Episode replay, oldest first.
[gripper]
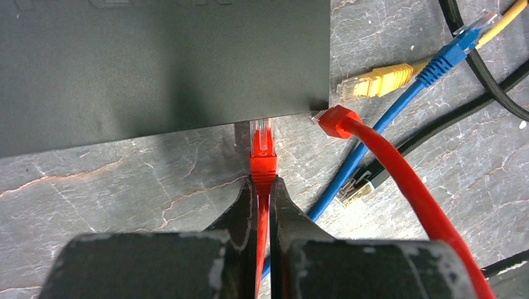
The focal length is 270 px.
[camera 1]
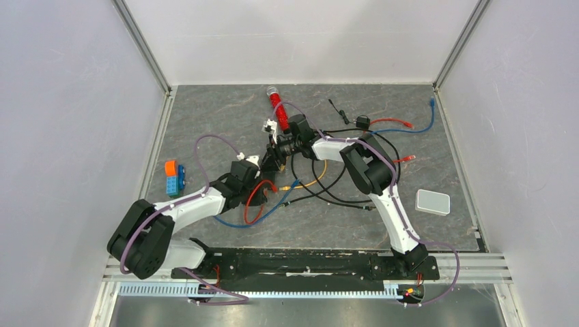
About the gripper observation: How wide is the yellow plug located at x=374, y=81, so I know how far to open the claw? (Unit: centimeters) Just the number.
1.5
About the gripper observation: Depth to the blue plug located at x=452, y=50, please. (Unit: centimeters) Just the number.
13.3
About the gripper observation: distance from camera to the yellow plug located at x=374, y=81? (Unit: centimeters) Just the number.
14.1
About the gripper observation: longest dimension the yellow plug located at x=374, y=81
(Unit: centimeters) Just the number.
4.5
